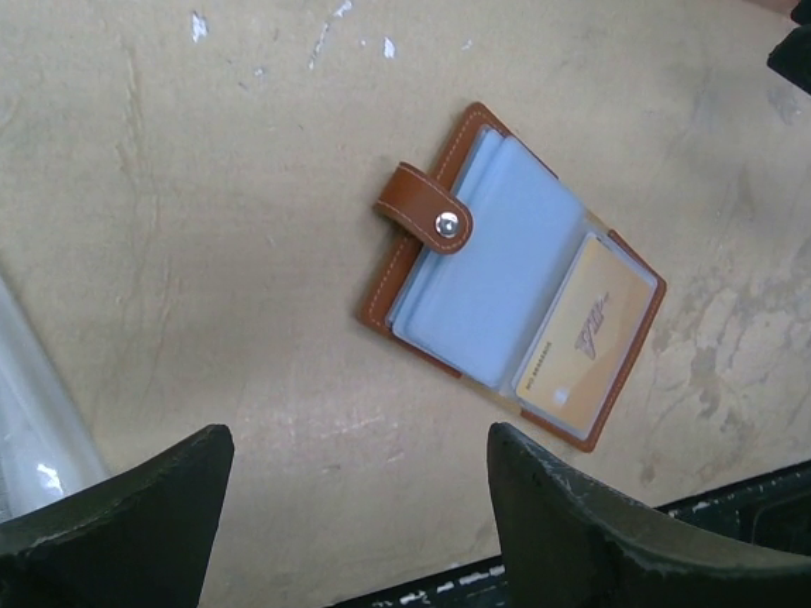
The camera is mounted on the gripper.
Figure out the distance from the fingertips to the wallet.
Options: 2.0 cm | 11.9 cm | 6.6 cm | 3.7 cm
11.9 cm
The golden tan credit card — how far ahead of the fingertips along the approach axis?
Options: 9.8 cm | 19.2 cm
9.8 cm
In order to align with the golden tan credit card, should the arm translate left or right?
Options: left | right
right
